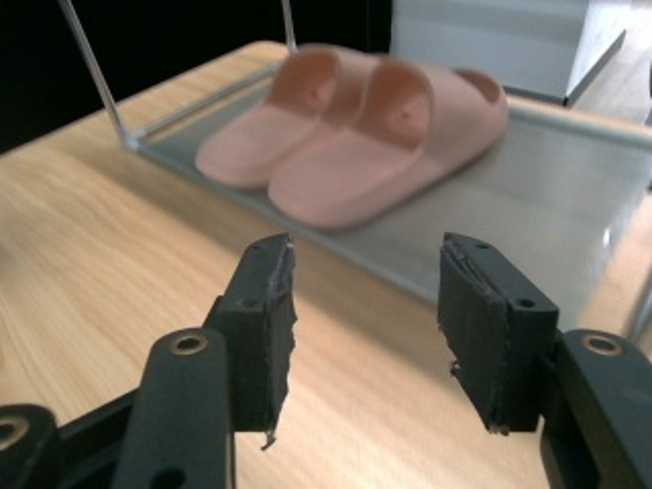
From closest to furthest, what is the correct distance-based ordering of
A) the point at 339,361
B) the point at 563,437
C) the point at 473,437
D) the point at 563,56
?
the point at 563,437 < the point at 473,437 < the point at 339,361 < the point at 563,56

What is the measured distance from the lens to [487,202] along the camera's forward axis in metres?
0.345

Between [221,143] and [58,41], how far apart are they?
84.8 centimetres

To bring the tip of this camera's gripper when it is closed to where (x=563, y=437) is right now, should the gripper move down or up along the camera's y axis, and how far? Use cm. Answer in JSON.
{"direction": "down", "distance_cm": 2.4}

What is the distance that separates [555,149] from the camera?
0.385 meters

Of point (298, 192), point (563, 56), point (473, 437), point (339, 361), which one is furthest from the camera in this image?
point (563, 56)

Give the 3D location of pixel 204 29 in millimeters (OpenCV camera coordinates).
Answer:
(-335, -595, 1222)

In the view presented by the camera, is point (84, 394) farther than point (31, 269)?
No

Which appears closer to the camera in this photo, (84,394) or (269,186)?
(84,394)

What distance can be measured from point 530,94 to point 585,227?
62.31 inches

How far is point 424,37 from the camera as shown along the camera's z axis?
180.5cm

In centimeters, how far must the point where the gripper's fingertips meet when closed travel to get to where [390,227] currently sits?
22.8

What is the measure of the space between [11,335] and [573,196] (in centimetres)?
42.0

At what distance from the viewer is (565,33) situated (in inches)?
58.43

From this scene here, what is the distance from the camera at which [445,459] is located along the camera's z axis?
21.5 centimetres

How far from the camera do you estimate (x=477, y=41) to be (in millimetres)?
1676

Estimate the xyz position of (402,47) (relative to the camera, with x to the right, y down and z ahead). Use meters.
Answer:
(0.328, -0.844, 1.892)

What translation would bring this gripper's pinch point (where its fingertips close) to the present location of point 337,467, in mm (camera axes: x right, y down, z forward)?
(-4, 104, 106)

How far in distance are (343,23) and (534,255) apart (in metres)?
1.604

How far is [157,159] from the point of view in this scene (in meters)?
0.442

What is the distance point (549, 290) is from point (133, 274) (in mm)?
291

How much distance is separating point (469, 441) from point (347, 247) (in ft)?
0.499

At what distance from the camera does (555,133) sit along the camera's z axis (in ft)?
1.326

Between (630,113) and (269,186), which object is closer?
(269,186)

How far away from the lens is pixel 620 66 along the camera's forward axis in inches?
74.11

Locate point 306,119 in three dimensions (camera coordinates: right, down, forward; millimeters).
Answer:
(-18, -118, 417)

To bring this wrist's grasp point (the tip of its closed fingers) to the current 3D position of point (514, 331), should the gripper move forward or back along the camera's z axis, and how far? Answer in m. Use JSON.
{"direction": "back", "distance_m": 0.040}
